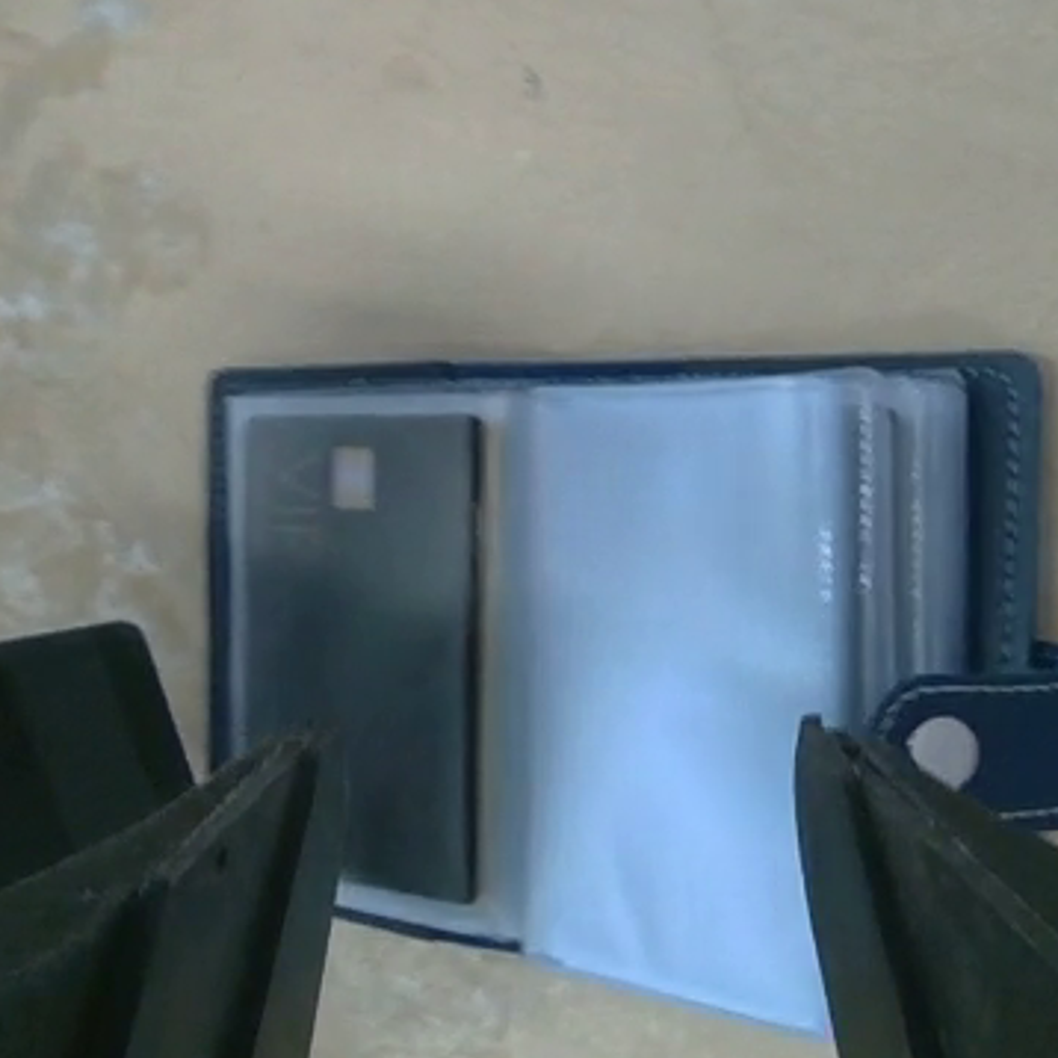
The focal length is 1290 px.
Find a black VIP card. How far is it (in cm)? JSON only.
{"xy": [359, 483], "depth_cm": 23.3}
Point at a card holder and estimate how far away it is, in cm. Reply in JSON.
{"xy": [577, 568], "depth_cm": 20.7}
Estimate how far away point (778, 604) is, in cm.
18.9
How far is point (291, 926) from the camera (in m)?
0.12
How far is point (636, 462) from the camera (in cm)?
20.4
